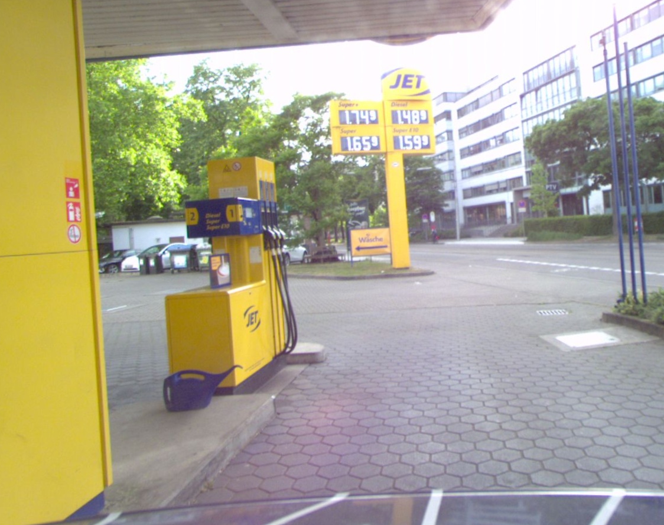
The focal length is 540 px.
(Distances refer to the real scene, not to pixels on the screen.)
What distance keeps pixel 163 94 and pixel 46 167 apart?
129 ft

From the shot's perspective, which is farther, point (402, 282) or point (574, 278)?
point (402, 282)

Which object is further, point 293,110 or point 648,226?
point 648,226

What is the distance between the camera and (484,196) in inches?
2911

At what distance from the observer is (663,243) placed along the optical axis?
85.4ft

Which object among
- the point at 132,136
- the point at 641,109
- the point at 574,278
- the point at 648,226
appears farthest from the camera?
the point at 132,136

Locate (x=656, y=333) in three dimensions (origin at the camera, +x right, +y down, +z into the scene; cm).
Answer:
(425, 95, 642)

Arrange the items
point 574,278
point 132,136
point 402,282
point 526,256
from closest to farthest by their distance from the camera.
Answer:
point 574,278
point 402,282
point 526,256
point 132,136

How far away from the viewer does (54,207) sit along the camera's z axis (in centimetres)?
289

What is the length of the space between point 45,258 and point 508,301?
419 inches

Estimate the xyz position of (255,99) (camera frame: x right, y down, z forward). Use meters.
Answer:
(-8.32, -19.31, 65.17)

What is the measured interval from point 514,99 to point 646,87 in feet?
73.5

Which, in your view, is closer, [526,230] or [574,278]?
[574,278]

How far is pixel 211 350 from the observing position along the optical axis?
4.97 m

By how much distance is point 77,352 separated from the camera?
2.98m

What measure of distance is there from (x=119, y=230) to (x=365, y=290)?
26.6m

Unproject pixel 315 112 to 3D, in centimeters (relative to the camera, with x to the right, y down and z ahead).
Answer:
(-59, -780, 2805)

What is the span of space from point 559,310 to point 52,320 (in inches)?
374

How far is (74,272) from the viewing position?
2.94 meters

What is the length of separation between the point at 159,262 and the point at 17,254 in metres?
28.0

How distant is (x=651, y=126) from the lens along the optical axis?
26.6 m

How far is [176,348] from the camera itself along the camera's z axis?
500 centimetres

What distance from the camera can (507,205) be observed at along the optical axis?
67330 millimetres
